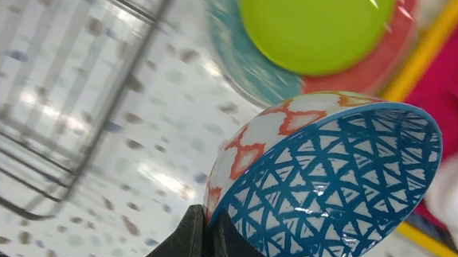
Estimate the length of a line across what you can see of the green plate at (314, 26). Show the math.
Actual size: about 14.1 cm
Opposite edges: (244, 27), (385, 27)
Size in the image = 385 - 244 = 141 px
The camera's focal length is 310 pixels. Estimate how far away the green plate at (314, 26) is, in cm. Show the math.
Depth = focal length * actual size / size in the image = 310 * 14.1 / 141 = 31.0 cm
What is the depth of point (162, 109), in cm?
36.3
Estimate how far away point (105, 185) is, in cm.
38.3
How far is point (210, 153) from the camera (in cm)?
37.1
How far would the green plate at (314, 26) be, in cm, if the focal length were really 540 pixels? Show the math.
Depth = focal length * actual size / size in the image = 540 * 14.1 / 141 = 54.0 cm
